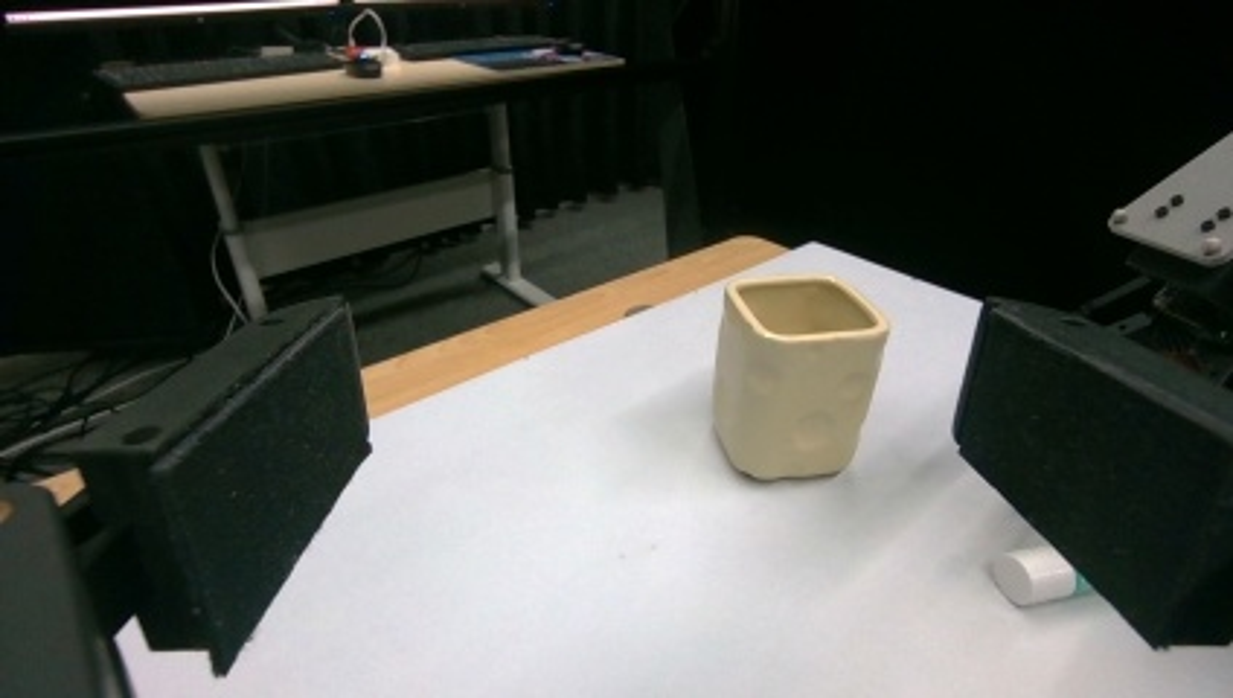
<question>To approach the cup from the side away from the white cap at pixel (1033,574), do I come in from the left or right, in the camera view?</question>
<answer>left</answer>
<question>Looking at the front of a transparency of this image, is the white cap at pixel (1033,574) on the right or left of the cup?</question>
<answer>right</answer>
